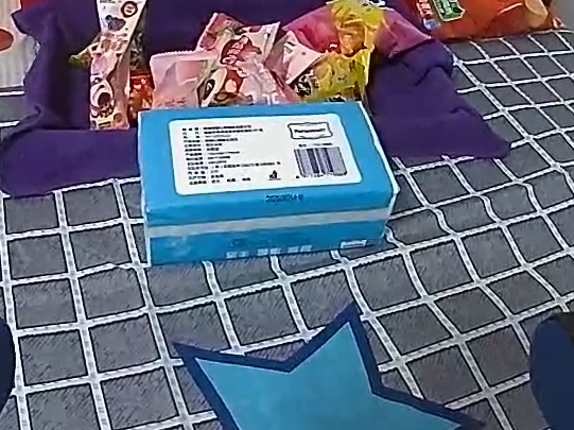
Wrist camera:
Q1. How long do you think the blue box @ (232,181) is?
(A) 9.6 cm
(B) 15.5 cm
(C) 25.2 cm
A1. B

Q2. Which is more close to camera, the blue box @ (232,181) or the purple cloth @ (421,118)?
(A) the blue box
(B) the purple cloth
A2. A

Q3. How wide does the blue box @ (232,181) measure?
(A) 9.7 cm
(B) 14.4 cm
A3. A

